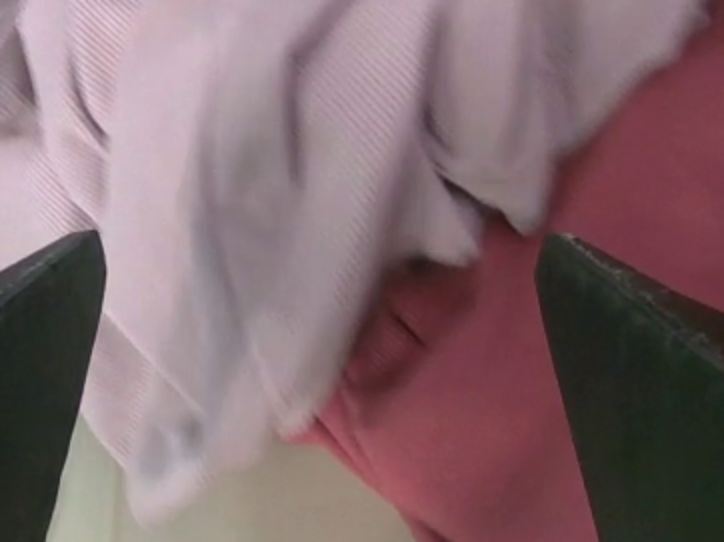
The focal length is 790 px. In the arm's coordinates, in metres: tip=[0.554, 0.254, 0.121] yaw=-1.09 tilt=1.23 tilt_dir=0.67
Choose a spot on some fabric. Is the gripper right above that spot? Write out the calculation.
Fabric: at (261, 65)
Going straight down, the gripper lands at: (356, 260)
Gap right in the image ~ -0.014 m
Gap up in the image ~ 0.041 m
Image right, in the arm's axes = (cos(yaw), sin(yaw)) = (cos(-1.09), sin(-1.09)) = (0.462, -0.887)
Image up, in the arm's axes = (-sin(yaw), cos(yaw)) = (0.887, 0.462)
Move = gap right * image right + gap up * image up = -0.014 * (0.462, -0.887) + 0.041 * (0.887, 0.462) = (0.030, 0.031) m
Target = tip + move = (0.554, 0.254) + (0.030, 0.031) = (0.584, 0.285) m
Length of the move = sqrt(0.030**2 + 0.031**2) = 0.043 m
Lined up (within 0.02 m)? 0.043 >= 0.02, so no
